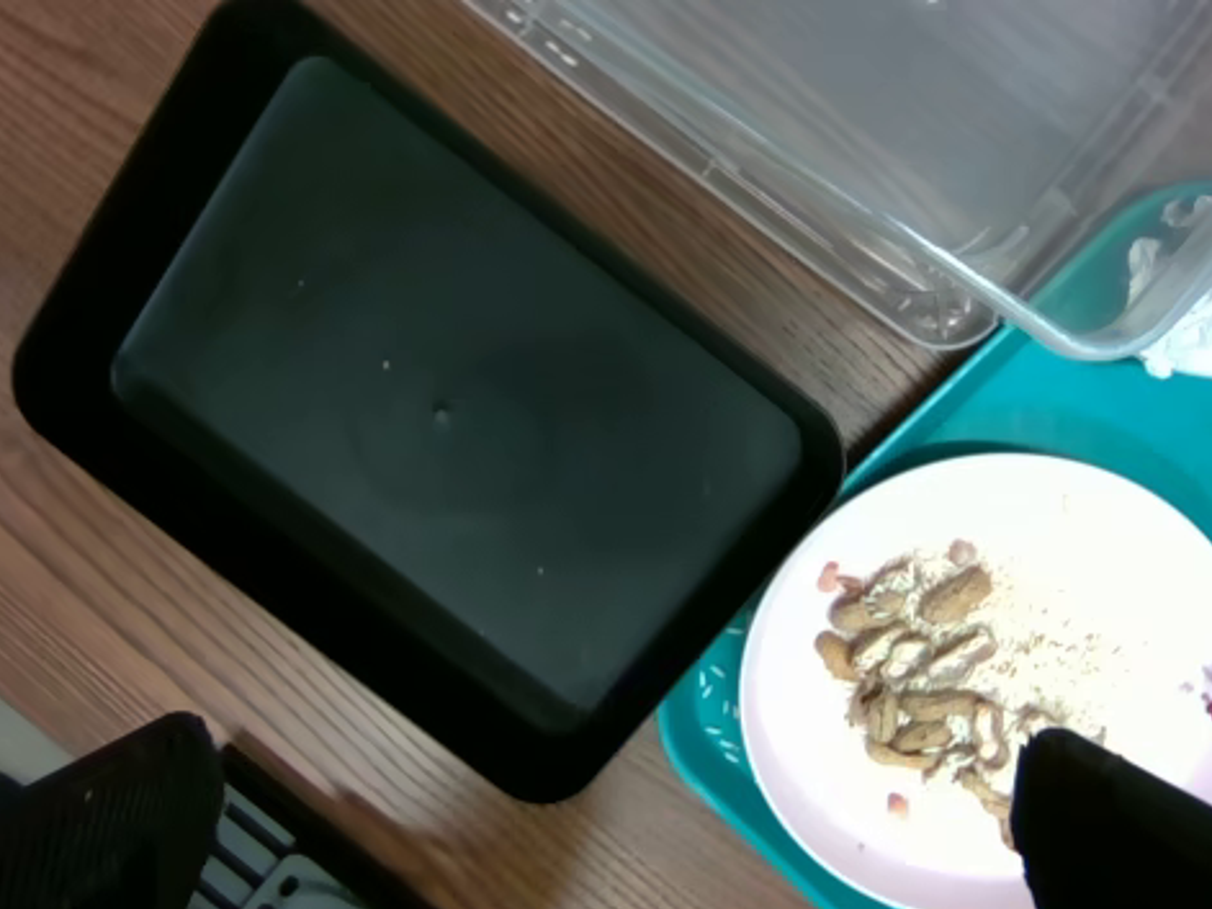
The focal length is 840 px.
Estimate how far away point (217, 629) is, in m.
0.363
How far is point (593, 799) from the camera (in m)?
0.359
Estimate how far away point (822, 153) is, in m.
0.305
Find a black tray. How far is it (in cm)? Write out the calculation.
Location: (415, 410)
Edge pixels: (118, 179), (709, 639)
Apparent size = √((709 − 118)² + (639 − 179)²) = 749 px
Real size ≈ 27.3 cm
Distance = focal length × real size / apparent size = 840 × 27.3 / 749 = 30.6 cm
